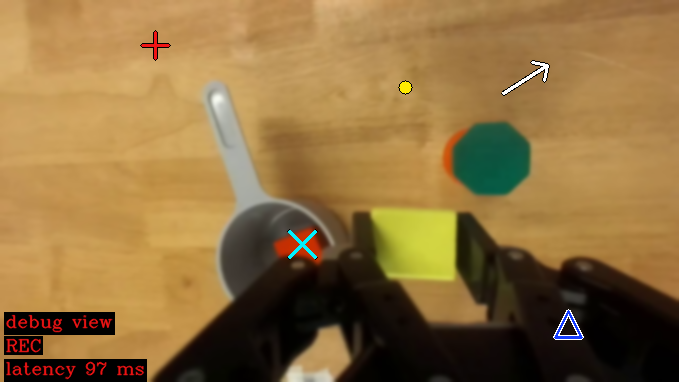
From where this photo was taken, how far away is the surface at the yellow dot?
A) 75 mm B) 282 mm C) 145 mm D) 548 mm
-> B
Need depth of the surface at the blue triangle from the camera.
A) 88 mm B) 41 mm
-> A
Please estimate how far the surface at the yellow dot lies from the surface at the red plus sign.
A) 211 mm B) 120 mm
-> A
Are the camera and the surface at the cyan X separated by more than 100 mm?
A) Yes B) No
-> A
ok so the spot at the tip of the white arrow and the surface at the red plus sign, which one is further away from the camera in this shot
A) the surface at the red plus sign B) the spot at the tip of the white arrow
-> A
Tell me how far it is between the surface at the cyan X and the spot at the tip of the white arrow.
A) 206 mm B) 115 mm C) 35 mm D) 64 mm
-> A
